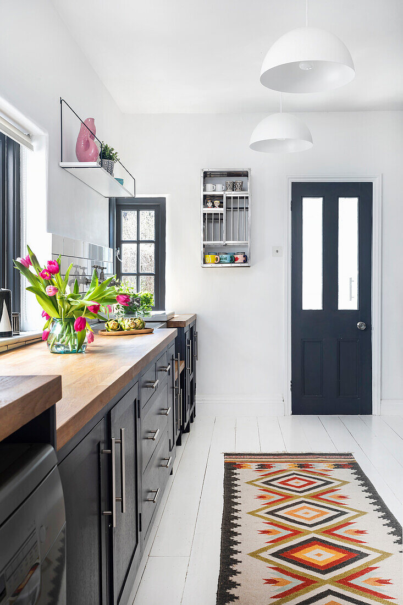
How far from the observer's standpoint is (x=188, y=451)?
11.6ft

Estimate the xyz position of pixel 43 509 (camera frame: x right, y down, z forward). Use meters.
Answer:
(-0.21, 0.28, 0.67)

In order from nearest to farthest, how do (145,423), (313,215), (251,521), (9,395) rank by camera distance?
1. (9,395)
2. (145,423)
3. (251,521)
4. (313,215)

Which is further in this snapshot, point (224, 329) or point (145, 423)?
point (224, 329)

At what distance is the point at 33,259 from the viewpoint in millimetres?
2078

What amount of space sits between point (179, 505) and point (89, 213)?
2143 millimetres

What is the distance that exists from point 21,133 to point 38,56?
1.47 ft

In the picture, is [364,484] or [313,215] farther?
[313,215]

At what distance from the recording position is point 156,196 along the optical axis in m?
4.68

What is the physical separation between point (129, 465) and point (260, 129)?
244cm

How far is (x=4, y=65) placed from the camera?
7.33 feet

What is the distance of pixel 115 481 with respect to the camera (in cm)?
140

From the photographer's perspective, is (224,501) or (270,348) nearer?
(224,501)

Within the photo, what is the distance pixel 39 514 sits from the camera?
2.16ft

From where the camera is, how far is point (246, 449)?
361 centimetres

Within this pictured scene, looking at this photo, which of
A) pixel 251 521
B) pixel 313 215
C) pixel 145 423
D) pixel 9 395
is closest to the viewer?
pixel 9 395

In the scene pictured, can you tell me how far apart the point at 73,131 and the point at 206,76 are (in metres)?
1.25

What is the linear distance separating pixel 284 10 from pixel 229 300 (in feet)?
7.97

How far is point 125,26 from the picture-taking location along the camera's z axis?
10.1 feet

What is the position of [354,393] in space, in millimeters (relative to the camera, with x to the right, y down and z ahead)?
(1419, 845, 4617)

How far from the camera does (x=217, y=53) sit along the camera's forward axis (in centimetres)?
345

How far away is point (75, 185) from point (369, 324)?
2892 mm

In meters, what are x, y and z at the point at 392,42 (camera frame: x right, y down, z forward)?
(1.26, -1.72, 3.28)
